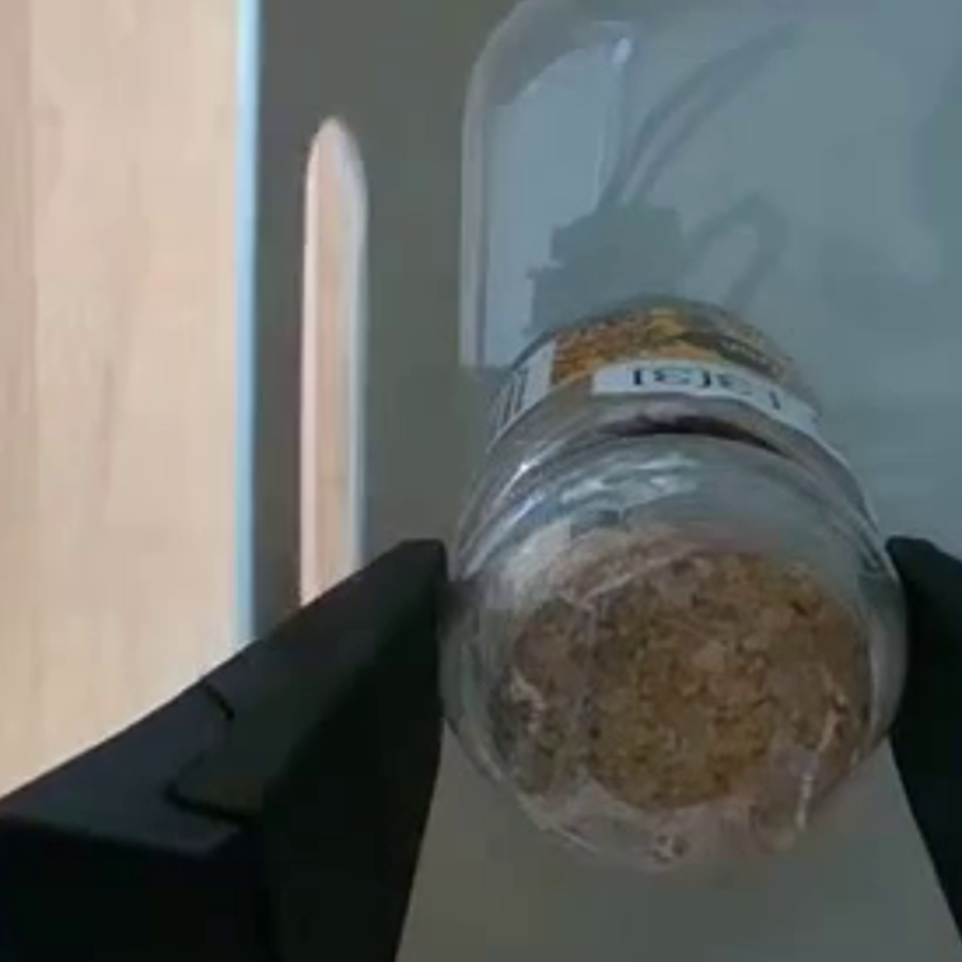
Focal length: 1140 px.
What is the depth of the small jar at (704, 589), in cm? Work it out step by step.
Real size ≈ 3.6 cm
Edge pixels: (452, 562), (900, 610)
Size in pixels = sqrt((900 - 452)^2 + (610 - 562)^2) = 451 px
Depth = focal length * real size / size in pixels = 1140 * 3.6 / 451 = 9.1 cm
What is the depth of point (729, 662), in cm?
8.5
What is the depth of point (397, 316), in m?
0.18
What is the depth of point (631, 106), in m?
0.17
